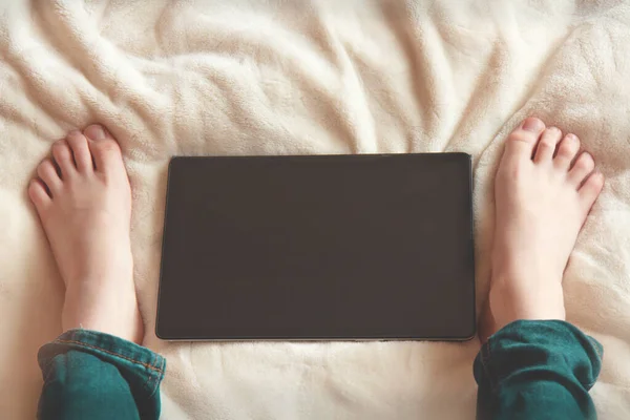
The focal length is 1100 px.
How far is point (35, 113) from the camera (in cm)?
90.5
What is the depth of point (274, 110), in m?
0.900
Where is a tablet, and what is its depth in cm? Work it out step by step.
Location: (319, 248)
Opposite edges: (162, 254), (470, 245)
Span in the image = sqrt((470 - 162)^2 + (254 - 245)^2) = 308 px
Real span: about 24.5 cm
Distance = focal length * real span / span in the image = 1100 * 24.5 / 308 = 87.5 cm
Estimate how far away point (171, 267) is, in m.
0.874
